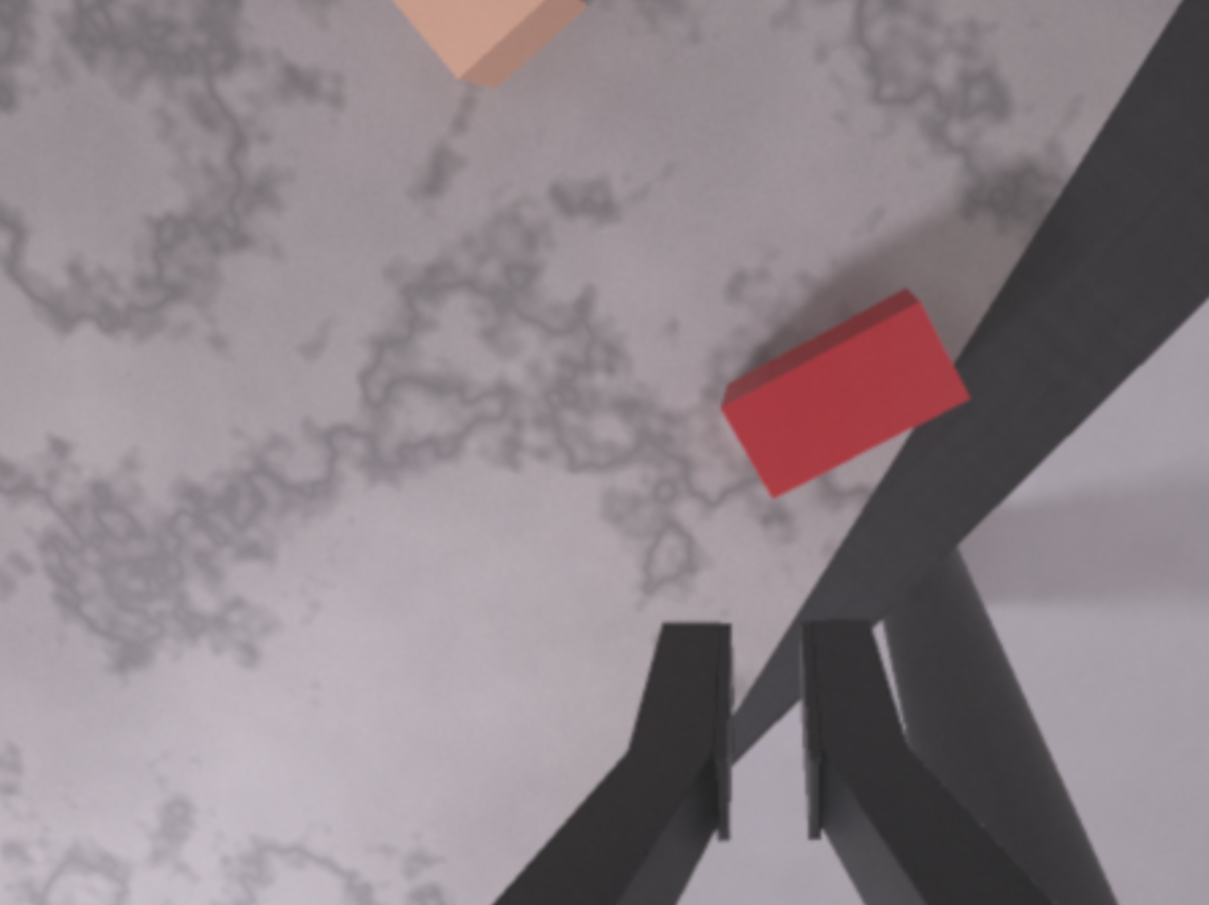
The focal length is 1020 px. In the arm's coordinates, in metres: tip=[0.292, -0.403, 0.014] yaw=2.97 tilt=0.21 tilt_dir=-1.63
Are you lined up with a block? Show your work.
Block: at (841, 394)
Going straight down, the gripper lands at: (773, 471)
Offset right in the picture ≈ 0.013 m
Offset up in the picture ≈ 0.021 m
Picture right, in the arm's axes = (cos(yaw), sin(yaw)) = (cos(2.97), sin(2.97)) = (-0.985, 0.171)
Picture up, in the arm's axes = (-sin(yaw), cos(yaw)) = (-0.171, -0.985)
Move = offset right × picture right + offset up × picture up = 0.013 × (-0.985, 0.171) + 0.021 × (-0.171, -0.985) = (-0.016, -0.018) m
New position = tip + move = (0.292, -0.403) + (-0.016, -0.018) = (0.276, -0.421) m
Length of the move = √((-0.016)² + (-0.018)²) = 0.024 m
Lined up (within 0.02 m)? 0.024 ≥ 0.02, so no
